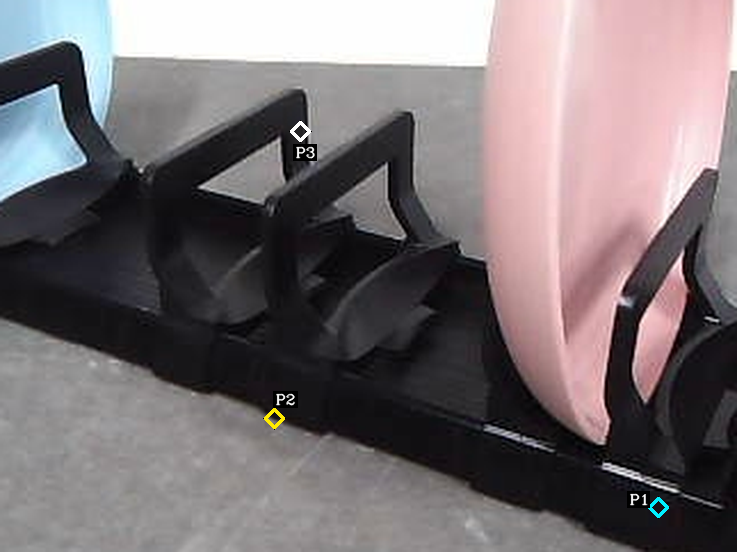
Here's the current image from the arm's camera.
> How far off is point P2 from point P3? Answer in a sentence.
Point P2 lies at a distance from point P3 of about 13.1 centimeters.
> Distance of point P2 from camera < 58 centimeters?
Yes
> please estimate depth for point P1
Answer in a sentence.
From the lens, point P1 is about 29.8 centimeters away.
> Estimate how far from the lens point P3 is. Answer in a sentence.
From where the picture was taken, point P3 is about 42.8 centimeters away.
